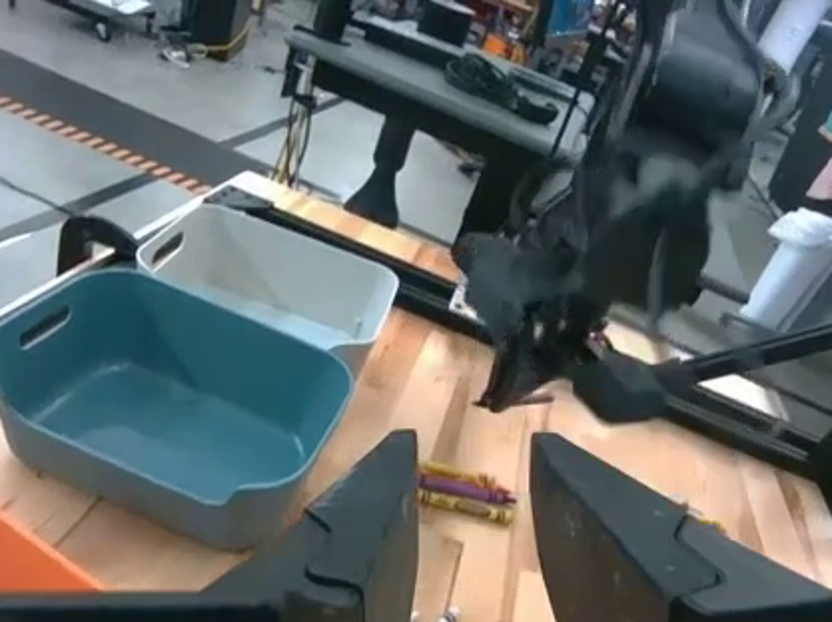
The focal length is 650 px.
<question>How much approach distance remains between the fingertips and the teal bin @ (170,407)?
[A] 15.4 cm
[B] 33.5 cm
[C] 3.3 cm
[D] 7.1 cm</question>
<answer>[B] 33.5 cm</answer>
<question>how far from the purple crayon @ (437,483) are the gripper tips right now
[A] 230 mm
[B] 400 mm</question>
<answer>[B] 400 mm</answer>
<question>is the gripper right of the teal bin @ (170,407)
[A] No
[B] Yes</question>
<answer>[B] Yes</answer>
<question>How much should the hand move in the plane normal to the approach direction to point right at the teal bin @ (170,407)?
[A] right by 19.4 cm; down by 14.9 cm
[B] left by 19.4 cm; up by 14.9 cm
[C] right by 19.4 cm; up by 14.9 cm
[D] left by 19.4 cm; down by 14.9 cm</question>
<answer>[D] left by 19.4 cm; down by 14.9 cm</answer>
